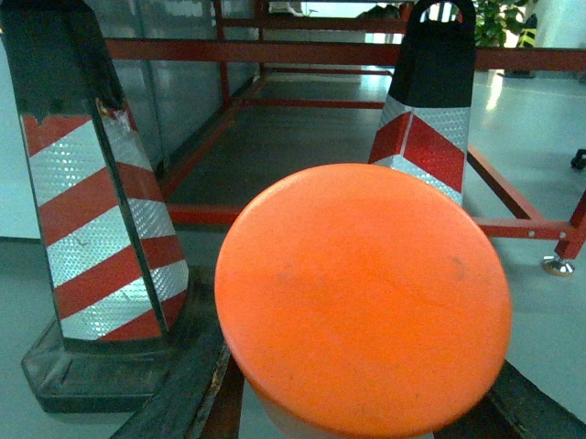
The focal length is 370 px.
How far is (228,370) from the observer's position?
2.75 inches

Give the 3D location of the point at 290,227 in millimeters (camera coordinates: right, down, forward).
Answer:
(-1, 0, 64)

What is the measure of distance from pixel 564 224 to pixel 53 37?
117.9 centimetres

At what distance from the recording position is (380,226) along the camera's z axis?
6.3 centimetres

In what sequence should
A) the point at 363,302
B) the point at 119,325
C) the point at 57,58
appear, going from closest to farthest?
the point at 363,302 < the point at 57,58 < the point at 119,325

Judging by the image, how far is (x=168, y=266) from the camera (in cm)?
69.6

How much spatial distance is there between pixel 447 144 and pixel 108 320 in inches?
25.58

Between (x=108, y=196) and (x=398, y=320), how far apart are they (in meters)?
0.588

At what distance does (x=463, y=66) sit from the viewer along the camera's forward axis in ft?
1.740

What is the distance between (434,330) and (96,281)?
0.670 meters

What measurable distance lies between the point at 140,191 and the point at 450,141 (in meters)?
0.508

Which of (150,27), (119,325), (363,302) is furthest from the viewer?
(150,27)

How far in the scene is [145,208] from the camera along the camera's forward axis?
627mm

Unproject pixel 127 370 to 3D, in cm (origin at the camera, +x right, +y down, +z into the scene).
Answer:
(-31.1, 26.1, 66.7)

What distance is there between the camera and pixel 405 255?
62mm

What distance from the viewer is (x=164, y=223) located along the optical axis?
0.701m

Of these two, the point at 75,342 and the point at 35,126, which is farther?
the point at 75,342

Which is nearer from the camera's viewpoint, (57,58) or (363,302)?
(363,302)

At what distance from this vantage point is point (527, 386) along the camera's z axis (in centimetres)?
6.8

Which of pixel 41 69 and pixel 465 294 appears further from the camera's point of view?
pixel 41 69

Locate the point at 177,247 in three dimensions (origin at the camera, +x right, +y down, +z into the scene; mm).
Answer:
(-246, 40, 744)

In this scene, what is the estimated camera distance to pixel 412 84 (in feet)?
1.776

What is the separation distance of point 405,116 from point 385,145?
2.72 inches
